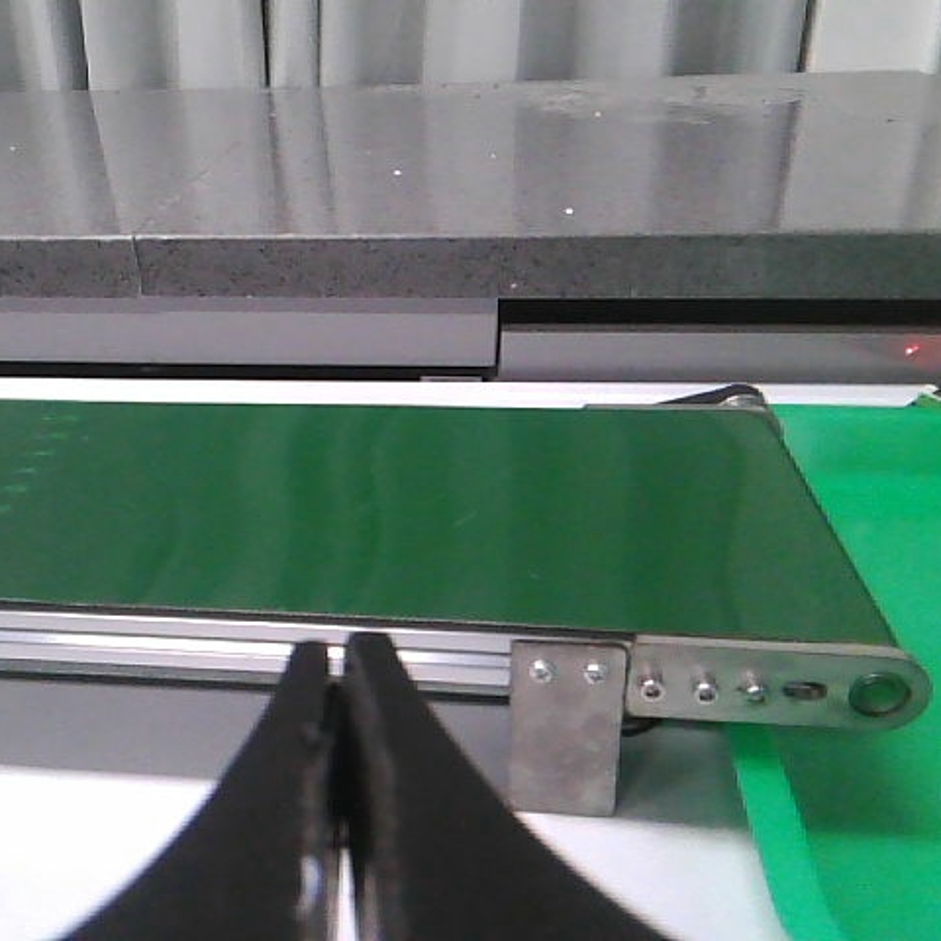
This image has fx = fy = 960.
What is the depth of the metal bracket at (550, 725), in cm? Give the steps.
Actual size ≈ 3.2 cm
Endpoints: (512, 723), (619, 730)
Size in pixels = √((619 - 512)² + (730 - 723)²) = 107 px
Distance from the camera = focal length × actual size / size in pixels = 960 × 3.2 / 107 = 28.7 cm
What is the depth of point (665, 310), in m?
0.592
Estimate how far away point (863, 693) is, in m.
0.280
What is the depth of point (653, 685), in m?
0.282
